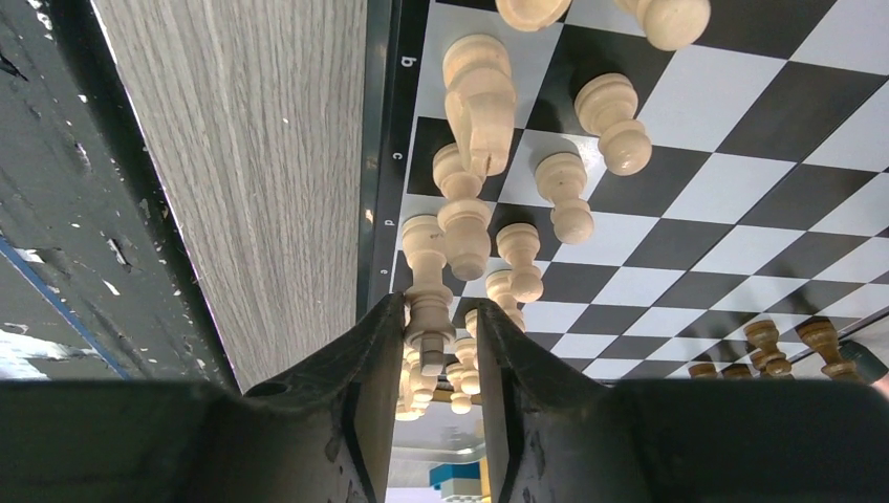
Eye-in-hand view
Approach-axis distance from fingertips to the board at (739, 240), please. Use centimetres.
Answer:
3.8
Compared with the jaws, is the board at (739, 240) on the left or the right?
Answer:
right
